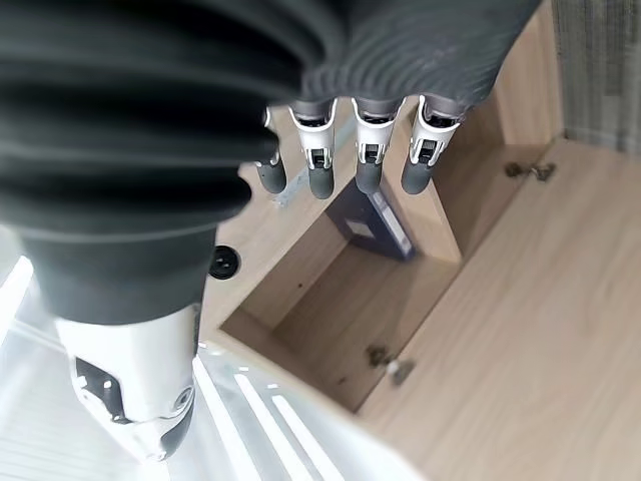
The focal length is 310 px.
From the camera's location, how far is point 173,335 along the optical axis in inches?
4.51

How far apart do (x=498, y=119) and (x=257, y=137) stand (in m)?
0.825

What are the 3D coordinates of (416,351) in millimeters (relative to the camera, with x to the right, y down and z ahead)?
(191, 165, 543)

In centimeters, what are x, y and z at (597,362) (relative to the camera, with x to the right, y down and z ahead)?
(42.3, 15.5, 45.2)

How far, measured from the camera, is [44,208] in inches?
2.37

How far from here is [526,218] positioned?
594 millimetres

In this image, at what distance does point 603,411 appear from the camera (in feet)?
1.390

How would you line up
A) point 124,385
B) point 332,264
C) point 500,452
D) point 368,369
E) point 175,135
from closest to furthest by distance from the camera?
point 175,135
point 124,385
point 500,452
point 368,369
point 332,264

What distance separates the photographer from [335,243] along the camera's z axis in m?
0.766

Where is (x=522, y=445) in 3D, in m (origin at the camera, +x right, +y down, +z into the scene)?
(0.300, 0.263, 0.434)

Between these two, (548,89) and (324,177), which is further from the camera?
(548,89)

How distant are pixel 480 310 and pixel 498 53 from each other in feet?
1.840

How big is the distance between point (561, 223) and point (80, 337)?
0.711m

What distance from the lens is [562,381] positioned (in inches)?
17.94

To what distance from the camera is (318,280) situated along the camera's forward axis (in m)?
0.709

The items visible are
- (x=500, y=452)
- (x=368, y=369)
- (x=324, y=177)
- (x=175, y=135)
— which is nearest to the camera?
(x=175, y=135)

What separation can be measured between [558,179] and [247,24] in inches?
29.68

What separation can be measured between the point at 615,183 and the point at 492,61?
72.9cm

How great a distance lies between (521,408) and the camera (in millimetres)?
455

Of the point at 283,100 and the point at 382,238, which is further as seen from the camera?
the point at 382,238

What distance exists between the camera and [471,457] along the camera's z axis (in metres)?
0.445

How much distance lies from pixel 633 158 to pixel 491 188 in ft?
0.792

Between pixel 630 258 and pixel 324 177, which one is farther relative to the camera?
pixel 630 258
